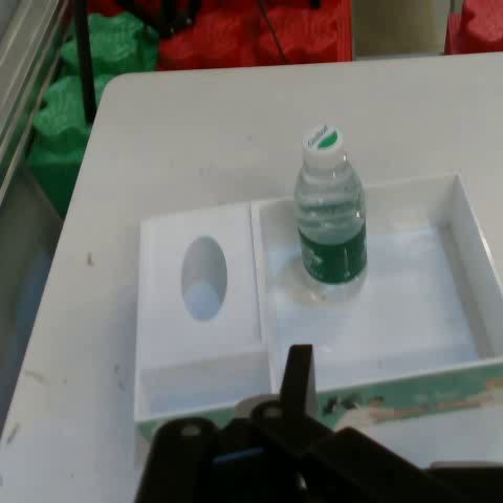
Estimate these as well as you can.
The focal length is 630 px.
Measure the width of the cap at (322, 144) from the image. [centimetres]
2.9 centimeters
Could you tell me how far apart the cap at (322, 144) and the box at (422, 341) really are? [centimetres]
21.6 centimeters
